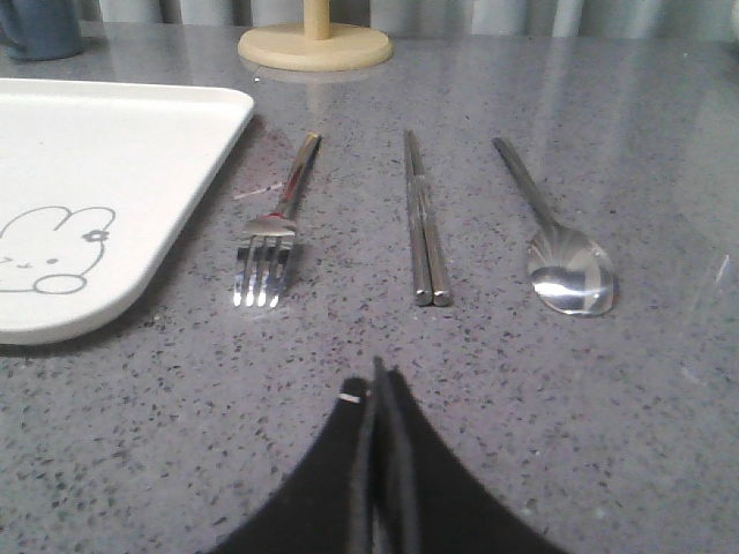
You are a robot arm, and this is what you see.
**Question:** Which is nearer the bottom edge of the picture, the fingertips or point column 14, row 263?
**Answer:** The fingertips

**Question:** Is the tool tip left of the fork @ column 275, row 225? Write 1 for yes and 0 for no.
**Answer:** 0

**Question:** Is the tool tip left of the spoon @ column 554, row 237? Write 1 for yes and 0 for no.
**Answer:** 1

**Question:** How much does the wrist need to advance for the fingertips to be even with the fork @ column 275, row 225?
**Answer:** Roughly 5.6 in

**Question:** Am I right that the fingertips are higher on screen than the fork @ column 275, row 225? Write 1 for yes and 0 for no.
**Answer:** 0

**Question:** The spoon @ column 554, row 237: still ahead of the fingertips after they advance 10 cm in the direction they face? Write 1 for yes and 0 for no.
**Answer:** 1

